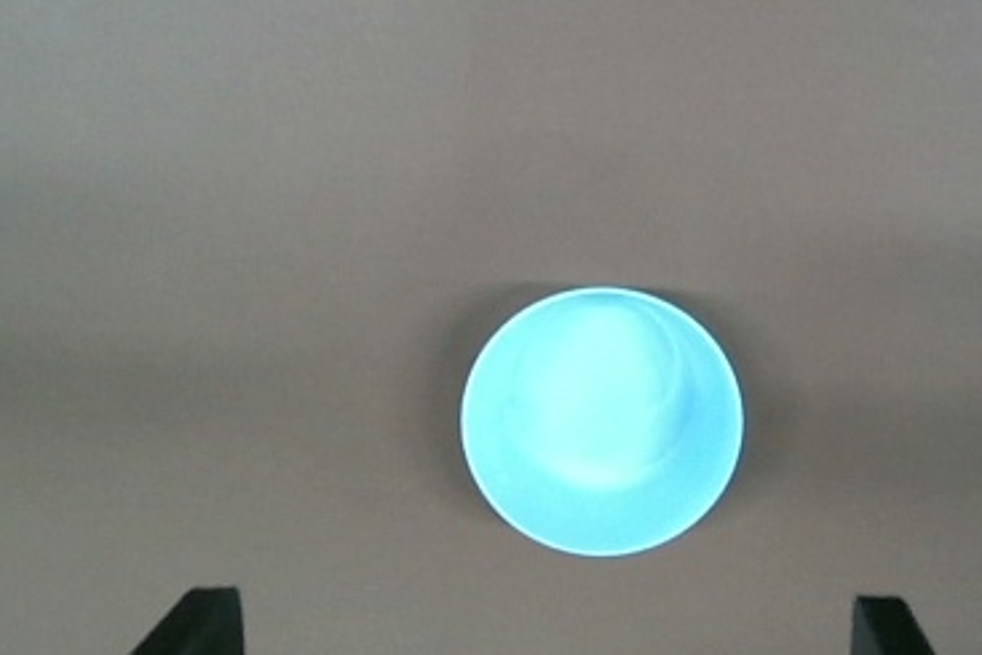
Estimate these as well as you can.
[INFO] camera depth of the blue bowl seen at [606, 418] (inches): 19.0
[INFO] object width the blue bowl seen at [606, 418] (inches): 4.8
